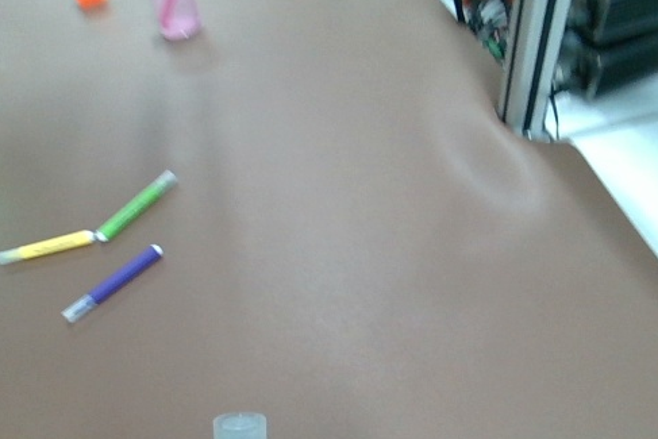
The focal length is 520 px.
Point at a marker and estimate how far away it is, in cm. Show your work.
Pixel: (152, 254)
Edges: (66, 318), (159, 248)
Span in pixels = √((159 − 66)² + (318 − 248)²) = 116 px
Actual span ≈ 13.0 cm
Distance = focal length × actual span / span in pixels = 520 × 13.0 / 116 = 58.3 cm
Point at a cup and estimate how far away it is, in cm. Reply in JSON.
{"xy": [179, 27], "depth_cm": 94.2}
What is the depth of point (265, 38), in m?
0.90
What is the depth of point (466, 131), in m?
0.65
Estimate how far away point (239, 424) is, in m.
0.15
